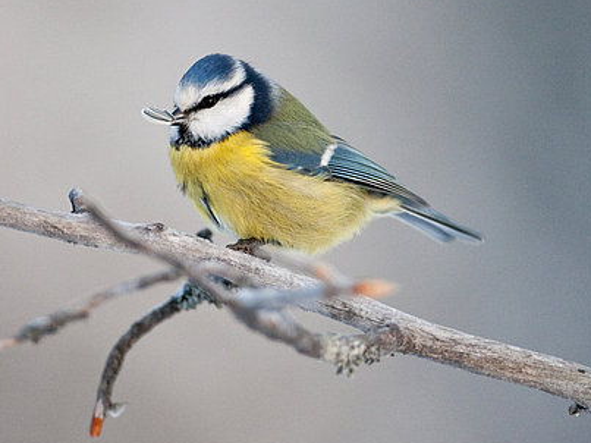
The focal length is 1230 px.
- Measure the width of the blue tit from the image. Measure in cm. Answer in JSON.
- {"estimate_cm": 5.4}
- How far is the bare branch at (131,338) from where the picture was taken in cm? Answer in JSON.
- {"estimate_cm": 35.6}
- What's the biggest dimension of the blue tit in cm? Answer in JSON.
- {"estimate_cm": 13.4}
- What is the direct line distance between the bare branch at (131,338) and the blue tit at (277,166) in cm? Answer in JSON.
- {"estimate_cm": 12.7}
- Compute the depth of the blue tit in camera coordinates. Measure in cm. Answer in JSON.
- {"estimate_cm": 45.8}
